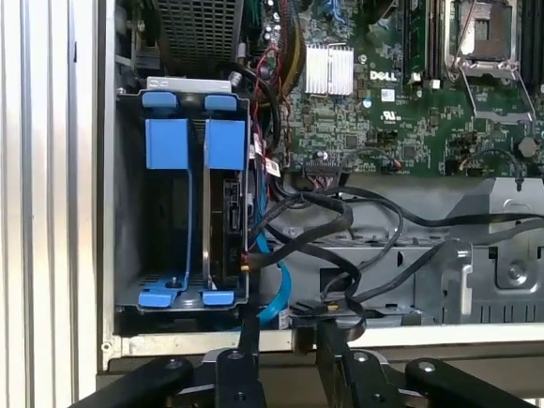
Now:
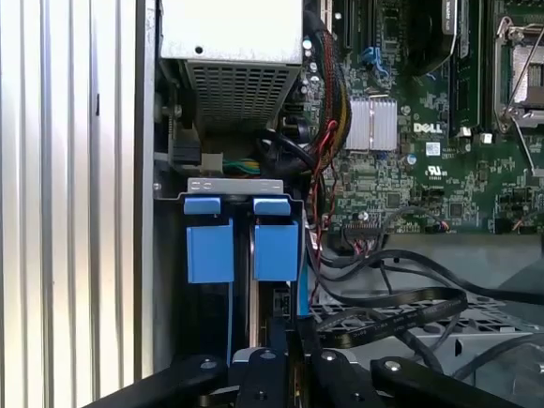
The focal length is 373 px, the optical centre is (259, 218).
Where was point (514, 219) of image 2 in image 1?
[461, 160]
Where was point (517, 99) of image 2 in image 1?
[465, 51]
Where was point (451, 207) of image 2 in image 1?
[405, 150]
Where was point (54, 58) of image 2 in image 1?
[34, 4]
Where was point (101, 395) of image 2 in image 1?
[79, 321]
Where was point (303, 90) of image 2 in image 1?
[266, 36]
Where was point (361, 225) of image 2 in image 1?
[321, 163]
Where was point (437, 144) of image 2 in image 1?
[392, 91]
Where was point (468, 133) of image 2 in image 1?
[418, 78]
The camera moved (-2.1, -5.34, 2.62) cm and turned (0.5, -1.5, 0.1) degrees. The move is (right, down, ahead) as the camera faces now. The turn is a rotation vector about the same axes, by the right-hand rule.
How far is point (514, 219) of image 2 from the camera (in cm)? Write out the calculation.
Same point in image 1: (461, 160)
Lens distortion: small
With the camera's turn undone = (461, 160) rotated by (-0.5, 1.5, -0.1) degrees = (473, 162)
Disparity in y = 162 − 219 = -57 px
Pixels from centre = 162 − 218 = -56 px
Depth = (focal length × move down − pixels from centre × move ahead) / disparity = (373 × (-5.34) − (-56) × 2.62) / (-57) = (-1991.82 − (-146.72)) / (-57) = -1845.1 / (-57) = 32.4 cm
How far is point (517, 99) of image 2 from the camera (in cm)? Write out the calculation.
Same point in image 1: (465, 51)
Lens distortion: small
With the camera's turn undone = (465, 51) rotated by (-0.5, 1.5, -0.1) degrees = (477, 52)
Disparity in y = 52 − 99 = -47 px
Pixels from centre = 52 − 218 = -166 px
Depth = (focal length × move down − pixels from centre × move ahead) / disparity = (373 × (-5.34) − (-166) × 2.62) / (-47) = (-1991.82 − (-434.92)) / (-47) = -1556.9 / (-47) = 33.1 cm
